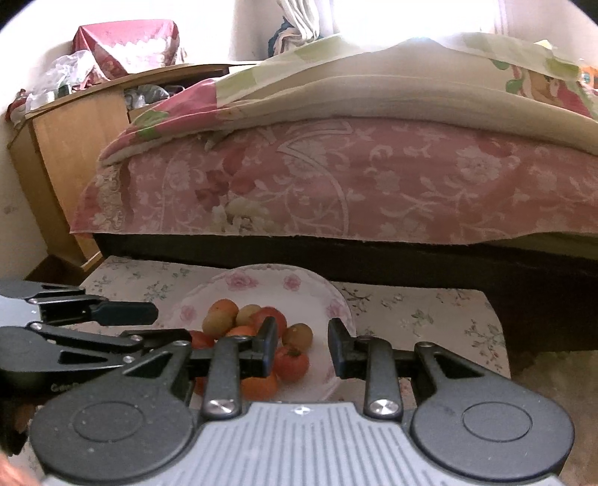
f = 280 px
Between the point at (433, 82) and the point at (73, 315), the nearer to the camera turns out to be the point at (73, 315).
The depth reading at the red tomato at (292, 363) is 19.4 cm.
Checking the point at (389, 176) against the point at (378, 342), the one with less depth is the point at (378, 342).
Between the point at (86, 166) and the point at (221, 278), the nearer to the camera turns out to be the point at (221, 278).
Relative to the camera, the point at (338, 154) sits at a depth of 24.2 cm.
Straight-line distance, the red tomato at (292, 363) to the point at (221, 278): 13.5 cm.
